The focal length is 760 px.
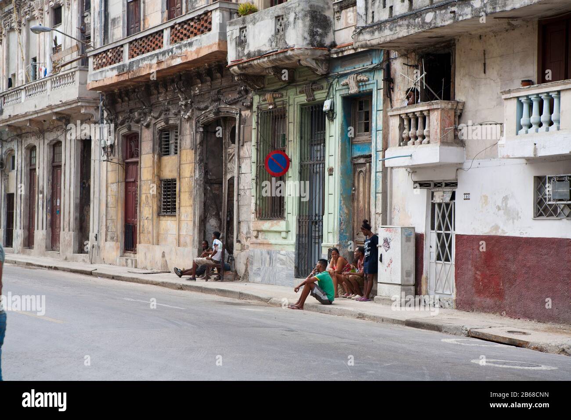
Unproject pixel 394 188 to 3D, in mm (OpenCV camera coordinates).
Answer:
(2304, -459, 16094)

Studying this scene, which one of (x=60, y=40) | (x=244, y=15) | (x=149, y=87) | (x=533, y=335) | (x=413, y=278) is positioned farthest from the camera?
(x=60, y=40)

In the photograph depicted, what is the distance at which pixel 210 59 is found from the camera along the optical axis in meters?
21.0

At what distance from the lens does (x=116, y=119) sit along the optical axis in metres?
26.9

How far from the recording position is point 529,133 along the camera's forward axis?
12578 mm

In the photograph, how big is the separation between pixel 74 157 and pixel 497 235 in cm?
1988

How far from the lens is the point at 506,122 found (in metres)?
13.0

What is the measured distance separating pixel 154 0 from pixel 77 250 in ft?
33.7

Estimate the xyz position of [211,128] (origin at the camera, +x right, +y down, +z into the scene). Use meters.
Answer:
(-2.20, -2.42, 22.62)

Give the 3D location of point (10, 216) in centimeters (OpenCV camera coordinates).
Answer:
(-1294, 32, 3591)

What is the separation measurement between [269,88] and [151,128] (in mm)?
6390

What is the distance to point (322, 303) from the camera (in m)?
15.2

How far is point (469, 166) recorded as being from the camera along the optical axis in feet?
47.3

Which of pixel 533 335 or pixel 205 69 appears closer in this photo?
pixel 533 335

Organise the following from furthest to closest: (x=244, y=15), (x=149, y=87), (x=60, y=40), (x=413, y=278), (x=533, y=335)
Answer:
(x=60, y=40) → (x=149, y=87) → (x=244, y=15) → (x=413, y=278) → (x=533, y=335)

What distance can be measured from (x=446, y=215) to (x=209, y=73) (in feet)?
31.2

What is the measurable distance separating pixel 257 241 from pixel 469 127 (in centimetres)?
761

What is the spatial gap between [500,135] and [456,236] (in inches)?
83.4

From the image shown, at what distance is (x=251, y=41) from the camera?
62.2 ft

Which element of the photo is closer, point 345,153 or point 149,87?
point 345,153

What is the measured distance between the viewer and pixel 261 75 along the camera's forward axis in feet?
65.6

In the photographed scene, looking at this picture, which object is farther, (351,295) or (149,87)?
(149,87)

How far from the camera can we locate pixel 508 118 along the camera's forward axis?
1295 centimetres
